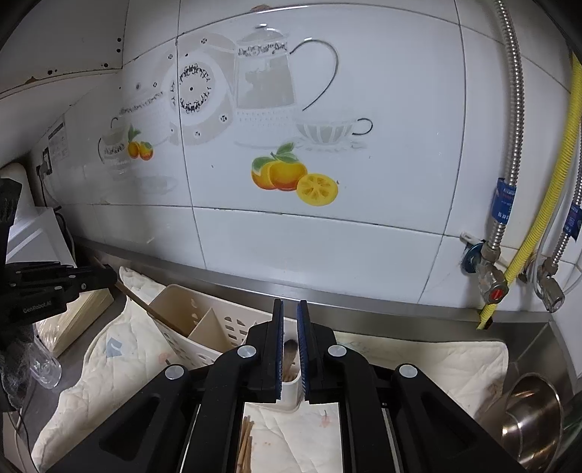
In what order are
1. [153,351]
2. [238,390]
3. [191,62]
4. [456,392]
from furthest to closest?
1. [153,351]
2. [456,392]
3. [191,62]
4. [238,390]

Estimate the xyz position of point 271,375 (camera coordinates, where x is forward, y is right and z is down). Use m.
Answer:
(0.067, -0.006, 0.046)

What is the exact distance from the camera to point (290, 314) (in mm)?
312

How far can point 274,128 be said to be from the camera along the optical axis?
0.753ft

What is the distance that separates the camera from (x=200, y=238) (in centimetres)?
33.2

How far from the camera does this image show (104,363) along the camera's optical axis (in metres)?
0.271

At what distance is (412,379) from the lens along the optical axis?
56 mm

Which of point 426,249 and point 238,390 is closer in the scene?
point 238,390

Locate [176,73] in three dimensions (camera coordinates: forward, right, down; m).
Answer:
(0.216, -0.144, -0.211)

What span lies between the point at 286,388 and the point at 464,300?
27.1 cm

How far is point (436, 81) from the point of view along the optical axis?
0.514ft

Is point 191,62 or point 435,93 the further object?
point 191,62

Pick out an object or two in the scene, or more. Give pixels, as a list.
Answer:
- clear glass (46, 369)
- steel pot (532, 426)

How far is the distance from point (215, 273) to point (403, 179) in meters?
0.297

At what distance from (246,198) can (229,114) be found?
4.14 inches

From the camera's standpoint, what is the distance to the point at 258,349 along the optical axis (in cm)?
7.8

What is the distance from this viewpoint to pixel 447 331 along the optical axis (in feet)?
0.851
